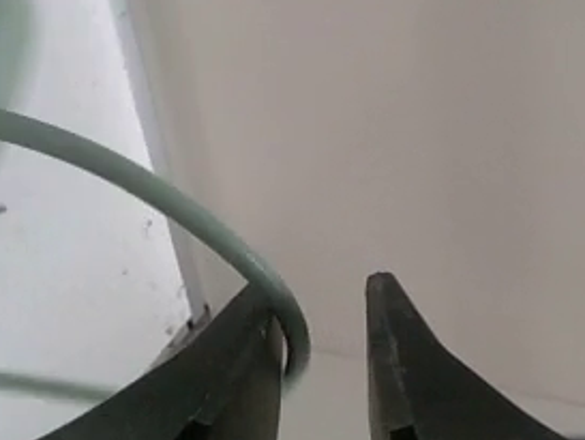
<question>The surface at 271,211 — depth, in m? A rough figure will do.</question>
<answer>roughly 0.71 m</answer>
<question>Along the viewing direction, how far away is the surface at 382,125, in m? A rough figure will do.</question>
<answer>roughly 0.61 m</answer>
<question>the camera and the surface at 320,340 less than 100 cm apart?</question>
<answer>yes</answer>
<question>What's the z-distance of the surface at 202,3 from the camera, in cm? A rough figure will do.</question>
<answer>roughly 62 cm</answer>
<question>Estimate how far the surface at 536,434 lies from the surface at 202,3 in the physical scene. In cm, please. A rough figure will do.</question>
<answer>roughly 58 cm</answer>
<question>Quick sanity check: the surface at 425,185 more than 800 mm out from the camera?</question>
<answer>no</answer>
